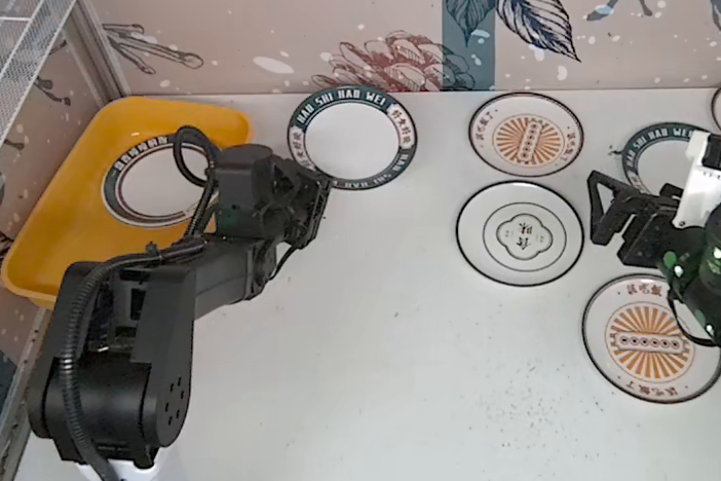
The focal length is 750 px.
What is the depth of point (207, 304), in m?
0.65
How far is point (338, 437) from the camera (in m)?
0.89
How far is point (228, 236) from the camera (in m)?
0.78
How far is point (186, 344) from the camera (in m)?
0.55
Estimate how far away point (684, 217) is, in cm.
68.4
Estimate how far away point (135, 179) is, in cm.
111.5
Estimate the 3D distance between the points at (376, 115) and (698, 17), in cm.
52.9
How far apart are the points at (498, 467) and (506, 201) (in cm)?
37.1
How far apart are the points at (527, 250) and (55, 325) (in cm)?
64.3
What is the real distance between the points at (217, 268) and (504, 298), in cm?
44.0
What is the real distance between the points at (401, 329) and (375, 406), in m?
0.11
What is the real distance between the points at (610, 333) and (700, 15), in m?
0.53
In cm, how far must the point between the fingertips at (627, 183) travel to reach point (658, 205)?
10.5
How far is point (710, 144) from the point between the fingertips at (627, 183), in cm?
12.5
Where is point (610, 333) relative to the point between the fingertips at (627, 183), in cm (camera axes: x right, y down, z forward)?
2.3, 19.7, 17.5
